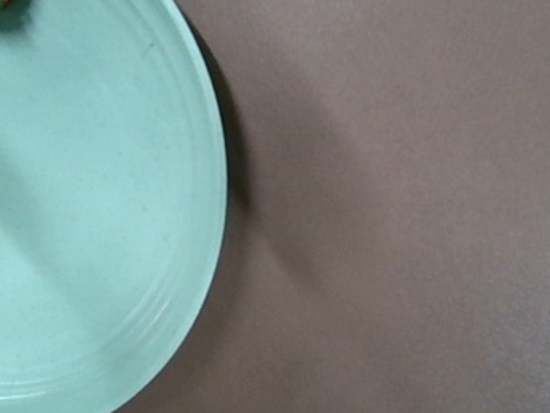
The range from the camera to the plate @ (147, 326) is 21.8cm.
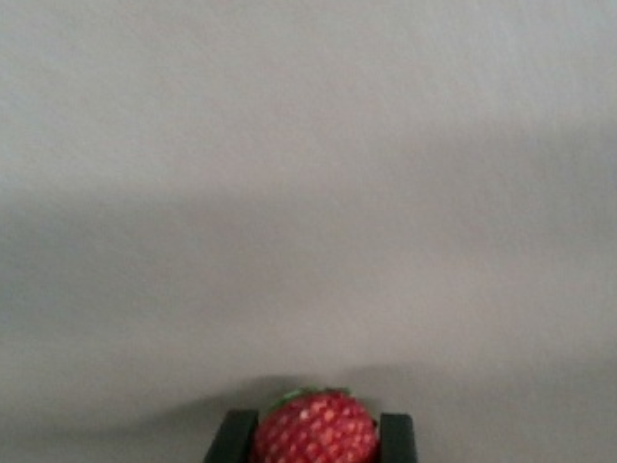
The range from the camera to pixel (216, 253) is 16.6cm.
